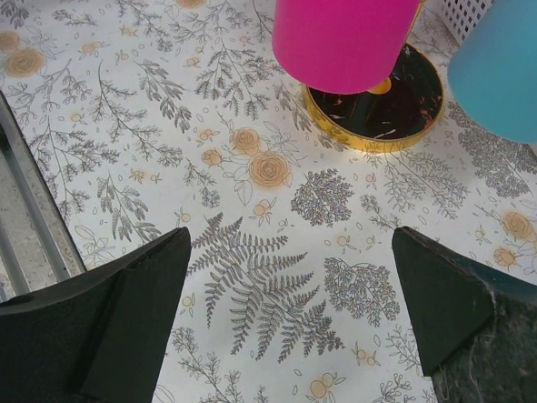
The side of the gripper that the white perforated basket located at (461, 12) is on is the right.
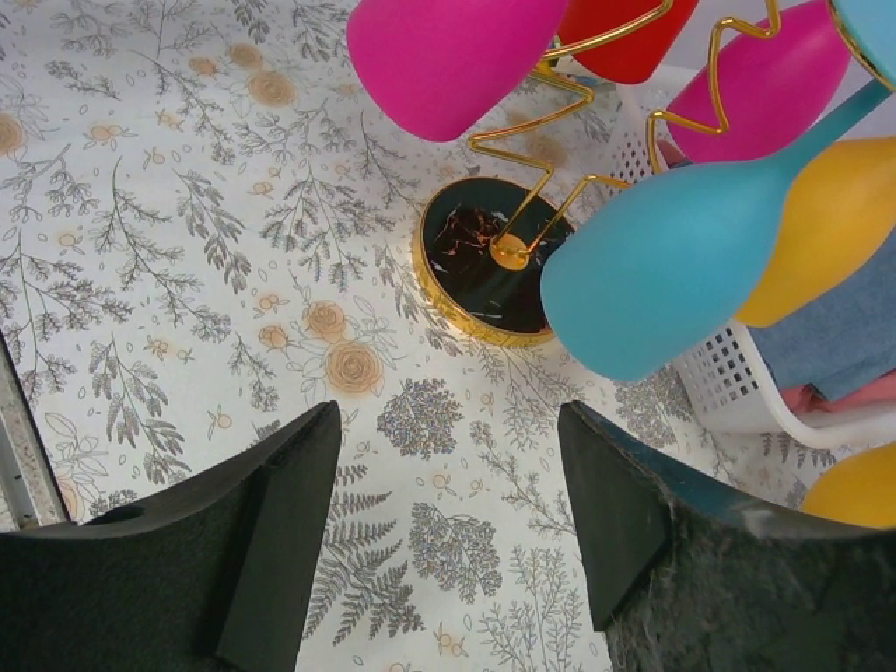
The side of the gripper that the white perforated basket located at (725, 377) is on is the right.
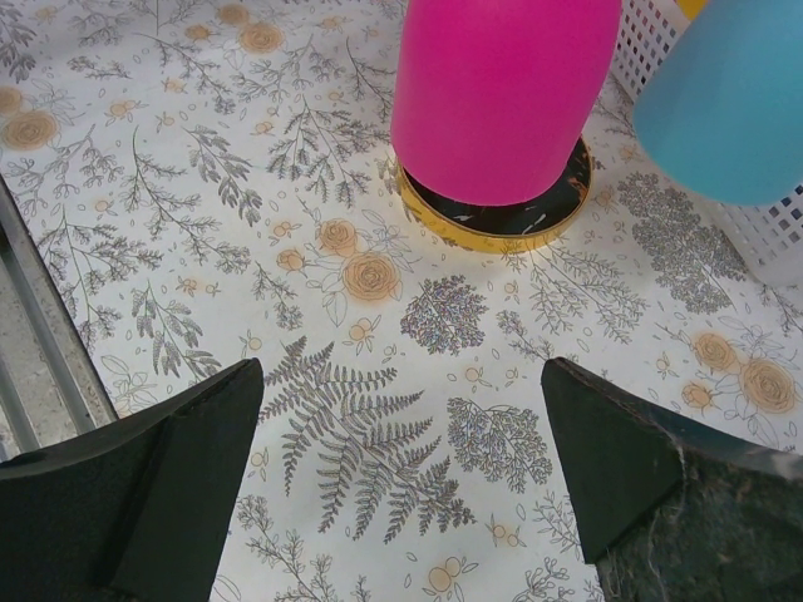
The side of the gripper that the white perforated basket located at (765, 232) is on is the right.
